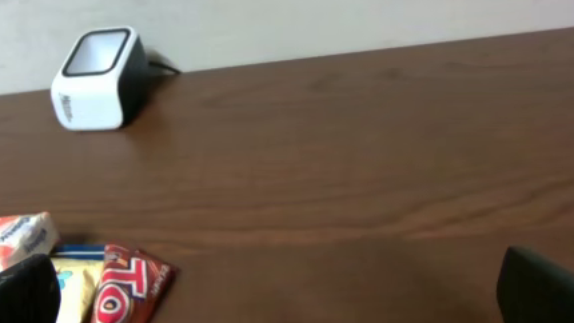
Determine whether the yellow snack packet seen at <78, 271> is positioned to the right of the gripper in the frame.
No.
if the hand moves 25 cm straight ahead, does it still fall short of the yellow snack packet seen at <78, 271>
No.
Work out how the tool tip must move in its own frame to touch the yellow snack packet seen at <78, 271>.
Left 13.2 cm; down 13.4 cm; forward 15.5 cm.
